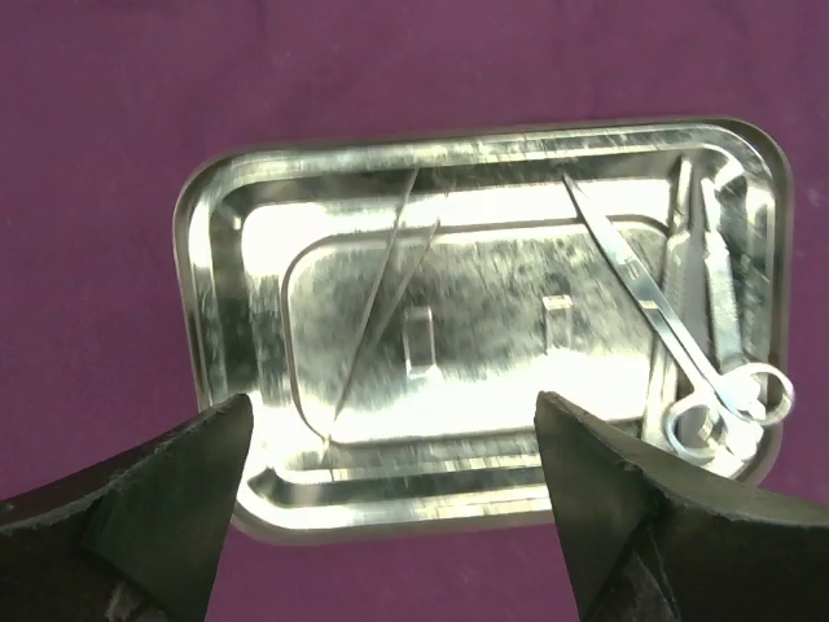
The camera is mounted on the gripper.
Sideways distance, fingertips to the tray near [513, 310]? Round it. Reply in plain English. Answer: From here, 2 inches to the right.
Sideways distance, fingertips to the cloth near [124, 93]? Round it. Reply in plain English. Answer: From here, 4 inches to the left.
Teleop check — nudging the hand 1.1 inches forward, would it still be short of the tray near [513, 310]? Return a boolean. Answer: true
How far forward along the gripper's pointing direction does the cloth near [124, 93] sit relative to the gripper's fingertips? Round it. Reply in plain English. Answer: I'd say 5 inches.
